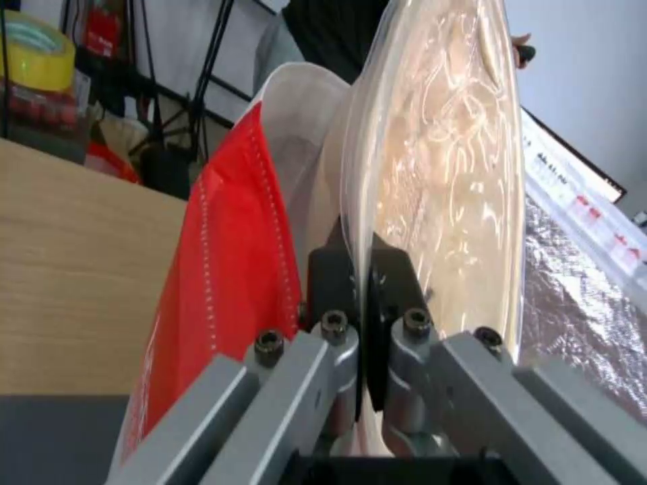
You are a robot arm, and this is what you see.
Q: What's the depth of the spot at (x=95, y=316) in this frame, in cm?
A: approx. 33.0cm
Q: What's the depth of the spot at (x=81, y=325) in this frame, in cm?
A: approx. 31.7cm
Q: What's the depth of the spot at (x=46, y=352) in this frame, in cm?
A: approx. 28.6cm
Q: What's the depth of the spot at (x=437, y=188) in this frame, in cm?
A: approx. 19.1cm
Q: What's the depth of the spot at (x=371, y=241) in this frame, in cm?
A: approx. 12.7cm
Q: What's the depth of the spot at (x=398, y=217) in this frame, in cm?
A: approx. 18.1cm
